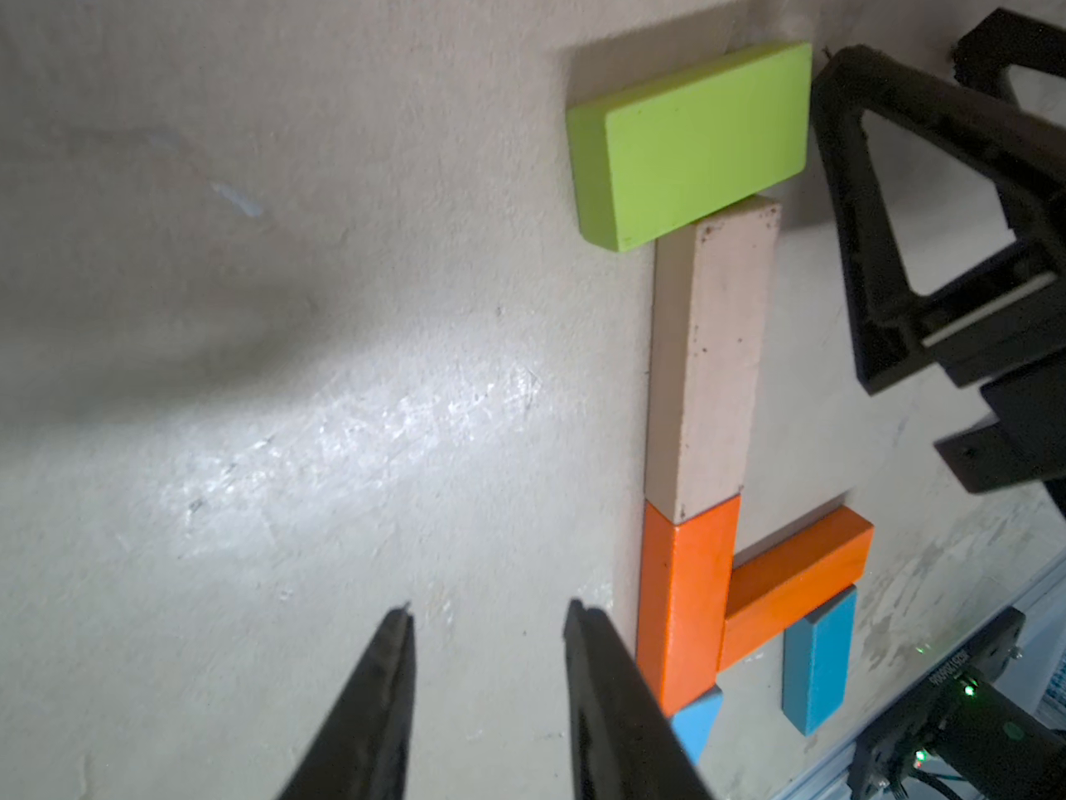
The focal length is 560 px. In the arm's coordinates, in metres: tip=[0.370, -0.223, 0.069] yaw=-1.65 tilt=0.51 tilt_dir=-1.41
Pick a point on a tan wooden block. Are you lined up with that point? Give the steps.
Tan wooden block: at (717, 255)
Spot straight below the gripper: (417, 494)
Gap right in the picture ≈ 0.075 m
Gap up in the picture ≈ 0.048 m
Picture right, in the arm's axes = (cos(yaw), sin(yaw)) = (cos(-1.65), sin(-1.65)) = (-0.079, -0.997)
Picture up, in the arm's axes = (-sin(yaw), cos(yaw)) = (0.997, -0.079)
Move = gap right · picture right + gap up · picture up = 0.075 · (-0.079, -0.997) + 0.048 · (0.997, -0.079) = (0.042, -0.079) m
Target = tip + move = (0.370, -0.223) + (0.042, -0.079) = (0.412, -0.302) m
Distance to move = √(0.042² + (-0.079)²) = 0.089 m
Lined up (within 0.02 m)? 0.089 ≥ 0.02, so no
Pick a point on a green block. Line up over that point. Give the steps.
Green block: at (689, 141)
Spot straight below the gripper: (417, 494)
Gap right in the picture ≈ 0.060 m
Gap up in the picture ≈ 0.074 m
Picture right, in the arm's axes = (cos(yaw), sin(yaw)) = (cos(-1.65), sin(-1.65)) = (-0.079, -0.997)
Picture up, in the arm's axes = (-sin(yaw), cos(yaw)) = (0.997, -0.079)
Move = gap right · picture right + gap up · picture up = 0.060 · (-0.079, -0.997) + 0.074 · (0.997, -0.079) = (0.069, -0.066) m
Target = tip + move = (0.370, -0.223) + (0.069, -0.066) = (0.439, -0.289) m
Distance to move = √(0.069² + (-0.066)²) = 0.095 m
Lined up before the move (within 0.02 m)? 0.095 ≥ 0.02, so no
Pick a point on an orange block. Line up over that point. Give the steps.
Orange block: at (689, 549)
Spot straight below the gripper: (417, 494)
Gap right in the picture ≈ 0.084 m
Gap up in the picture ≈ -0.042 m
Picture right, in the arm's axes = (cos(yaw), sin(yaw)) = (cos(-1.65), sin(-1.65)) = (-0.079, -0.997)
Picture up, in the arm's axes = (-sin(yaw), cos(yaw)) = (0.997, -0.079)
Move = gap right · picture right + gap up · picture up = 0.084 · (-0.079, -0.997) + (-0.042) · (0.997, -0.079) = (-0.049, -0.080) m
Target = tip + move = (0.370, -0.223) + (-0.049, -0.080) = (0.321, -0.303) m
Distance to move = √((-0.049)² + (-0.080)²) = 0.094 m
Lined up before the move (within 0.02 m)? 0.094 ≥ 0.02, so no
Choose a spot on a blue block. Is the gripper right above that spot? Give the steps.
Blue block: at (817, 645)
Spot straight below the gripper: (417, 494)
Gap right in the picture ≈ 0.179 m
Gap up in the picture ≈ -0.134 m
Picture right, in the arm's axes = (cos(yaw), sin(yaw)) = (cos(-1.65), sin(-1.65)) = (-0.079, -0.997)
Picture up, in the arm's axes = (-sin(yaw), cos(yaw)) = (0.997, -0.079)
Move = gap right · picture right + gap up · picture up = 0.179 · (-0.079, -0.997) + (-0.134) · (0.997, -0.079) = (-0.148, -0.168) m
Target = tip + move = (0.370, -0.223) + (-0.148, -0.168) = (0.222, -0.391) m
Distance to move = √((-0.148)² + (-0.168)²) = 0.224 m
Lined up (within 0.02 m)? 0.224 ≥ 0.02, so no
